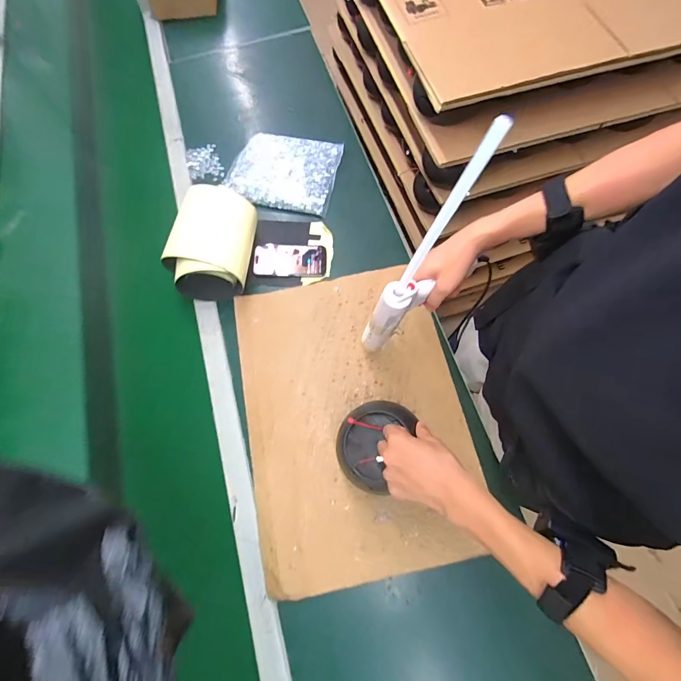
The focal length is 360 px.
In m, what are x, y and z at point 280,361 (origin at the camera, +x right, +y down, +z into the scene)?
(-0.109, 0.038, 0.653)

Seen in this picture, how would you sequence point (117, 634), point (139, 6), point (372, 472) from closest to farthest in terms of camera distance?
point (117, 634) → point (372, 472) → point (139, 6)

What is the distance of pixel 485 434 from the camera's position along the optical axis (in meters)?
0.601

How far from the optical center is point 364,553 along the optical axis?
54.9 centimetres

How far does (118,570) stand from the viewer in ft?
0.497

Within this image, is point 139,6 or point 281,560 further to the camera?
point 139,6

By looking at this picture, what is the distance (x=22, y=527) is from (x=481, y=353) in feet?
1.929

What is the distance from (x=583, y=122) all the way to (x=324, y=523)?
87.3 centimetres

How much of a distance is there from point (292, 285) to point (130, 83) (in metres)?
0.752

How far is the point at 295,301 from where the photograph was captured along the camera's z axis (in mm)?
698

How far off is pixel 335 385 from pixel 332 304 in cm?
15.9

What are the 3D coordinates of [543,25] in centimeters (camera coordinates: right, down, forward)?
(36.6, -56.6, 64.7)

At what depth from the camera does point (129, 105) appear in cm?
92.8

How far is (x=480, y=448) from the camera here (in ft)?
1.929

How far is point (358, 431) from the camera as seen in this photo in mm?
513

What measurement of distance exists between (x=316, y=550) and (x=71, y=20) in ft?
5.170

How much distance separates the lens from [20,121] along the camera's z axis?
3.312 feet

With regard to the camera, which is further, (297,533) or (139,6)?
(139,6)

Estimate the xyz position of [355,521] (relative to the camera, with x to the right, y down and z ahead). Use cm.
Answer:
(2.4, 28.0, 55.7)

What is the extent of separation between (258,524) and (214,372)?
0.876ft

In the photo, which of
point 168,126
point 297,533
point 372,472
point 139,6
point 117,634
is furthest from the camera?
point 139,6

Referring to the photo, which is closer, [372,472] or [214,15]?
[372,472]

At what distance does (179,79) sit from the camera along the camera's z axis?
0.964 m
